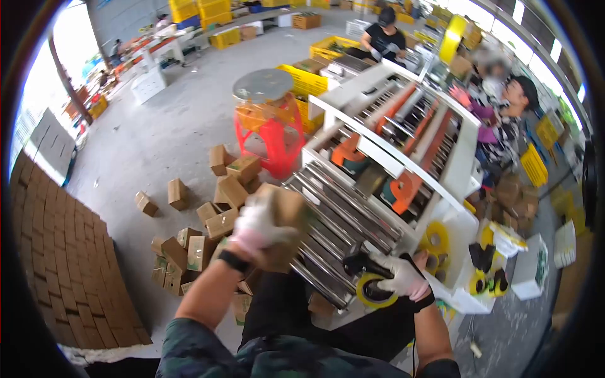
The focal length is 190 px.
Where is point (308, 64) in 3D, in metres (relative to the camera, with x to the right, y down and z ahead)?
(0.039, -1.282, 1.802)

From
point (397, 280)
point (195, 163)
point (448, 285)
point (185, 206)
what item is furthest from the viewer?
point (195, 163)

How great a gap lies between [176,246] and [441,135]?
143.4cm

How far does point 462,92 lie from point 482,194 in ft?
3.657

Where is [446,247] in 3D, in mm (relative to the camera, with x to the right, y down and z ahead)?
(912, 416, 944)

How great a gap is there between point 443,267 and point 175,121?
2.688 m

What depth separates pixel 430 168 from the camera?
663mm

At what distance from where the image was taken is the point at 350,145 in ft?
2.076

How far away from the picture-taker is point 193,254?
82.4 centimetres

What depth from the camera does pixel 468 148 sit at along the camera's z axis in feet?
1.565

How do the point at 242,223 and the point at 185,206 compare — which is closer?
the point at 242,223

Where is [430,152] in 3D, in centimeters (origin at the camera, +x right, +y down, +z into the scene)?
(51.9, -12.5, 66.6)

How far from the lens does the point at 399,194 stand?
544 millimetres

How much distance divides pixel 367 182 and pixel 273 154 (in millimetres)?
642

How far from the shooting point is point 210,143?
4.863ft

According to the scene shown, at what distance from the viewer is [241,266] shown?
0.313 metres

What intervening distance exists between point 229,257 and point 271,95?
76.7 cm

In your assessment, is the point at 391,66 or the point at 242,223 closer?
the point at 242,223

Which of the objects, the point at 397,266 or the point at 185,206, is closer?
the point at 397,266

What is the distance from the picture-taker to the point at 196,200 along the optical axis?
3.940ft

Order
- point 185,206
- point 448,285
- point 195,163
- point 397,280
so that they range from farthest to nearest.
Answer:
1. point 195,163
2. point 185,206
3. point 448,285
4. point 397,280

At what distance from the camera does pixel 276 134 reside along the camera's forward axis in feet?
3.416

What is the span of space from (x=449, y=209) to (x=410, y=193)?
0.487ft
